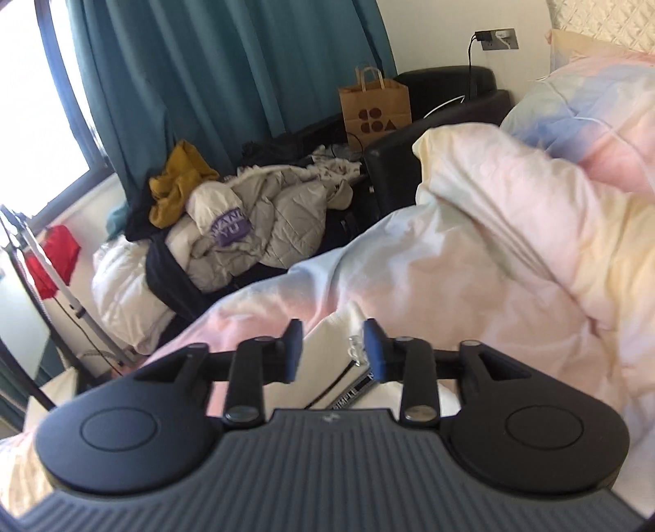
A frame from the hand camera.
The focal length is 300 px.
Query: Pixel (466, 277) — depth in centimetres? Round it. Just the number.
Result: 28
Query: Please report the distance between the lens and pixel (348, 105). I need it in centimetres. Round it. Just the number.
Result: 112
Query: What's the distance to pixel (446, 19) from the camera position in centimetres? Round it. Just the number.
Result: 93
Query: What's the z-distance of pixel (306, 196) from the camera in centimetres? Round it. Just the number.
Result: 85
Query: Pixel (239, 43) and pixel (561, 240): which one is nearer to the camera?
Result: pixel (561, 240)
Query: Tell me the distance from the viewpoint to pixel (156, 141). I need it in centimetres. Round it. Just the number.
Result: 96
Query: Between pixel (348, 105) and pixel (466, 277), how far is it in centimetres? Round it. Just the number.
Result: 104
